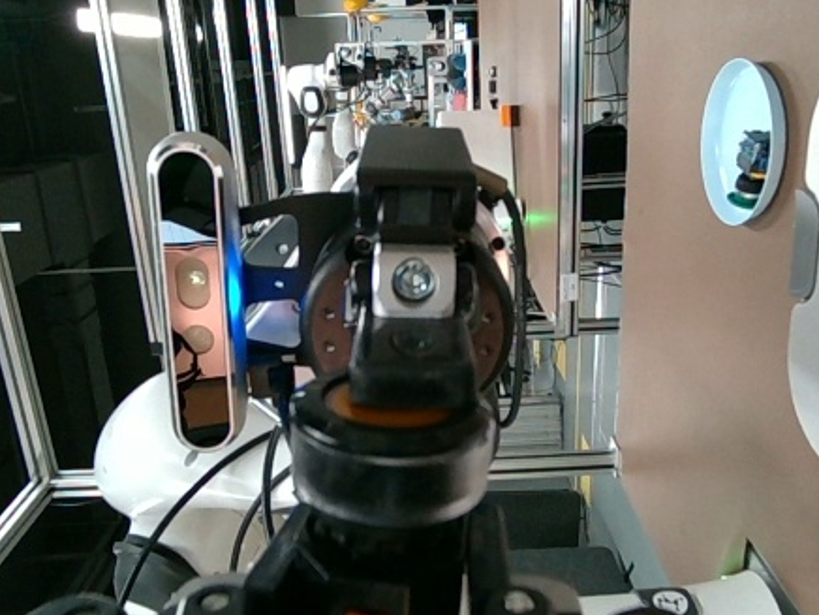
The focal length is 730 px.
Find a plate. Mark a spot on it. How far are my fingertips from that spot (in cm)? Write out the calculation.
Where the fingertips would meet: at (398, 548), depth ≈ 16.4 cm
Plate: at (744, 102), depth ≈ 78.7 cm
Ahead = object depth - fingertip depth = 78.7 - 16.4 = 62.3 cm
Right of the fingertips ≈ 33.5 cm
Down from the fingertips ≈ -25.7 cm
Straight-line distance = √(ahead² + right² + down²) = √(62.3² + 33.5² + (-25.7)²) = 75.3 cm
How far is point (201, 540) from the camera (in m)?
0.633
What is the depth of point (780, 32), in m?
0.737
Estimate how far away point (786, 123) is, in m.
0.729
